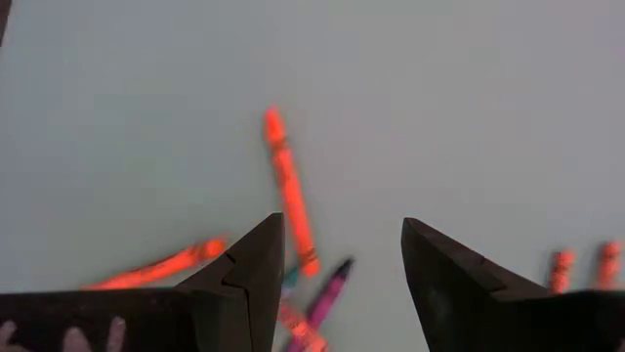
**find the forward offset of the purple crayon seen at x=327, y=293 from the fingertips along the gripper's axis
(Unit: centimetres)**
4.0 centimetres.

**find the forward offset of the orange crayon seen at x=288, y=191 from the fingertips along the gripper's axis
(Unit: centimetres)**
5.3 centimetres.

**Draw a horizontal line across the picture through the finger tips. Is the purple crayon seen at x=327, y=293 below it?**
Yep.

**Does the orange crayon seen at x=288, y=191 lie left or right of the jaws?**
Left.

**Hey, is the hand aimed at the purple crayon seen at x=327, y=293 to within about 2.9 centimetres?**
nope

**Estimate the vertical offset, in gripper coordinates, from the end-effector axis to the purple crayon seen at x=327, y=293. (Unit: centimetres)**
Down: 6.1 centimetres.

